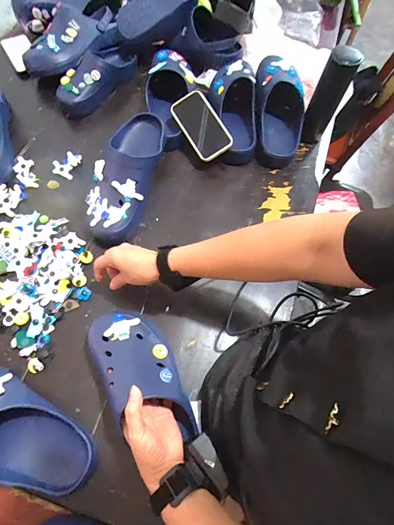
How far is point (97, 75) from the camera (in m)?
0.744
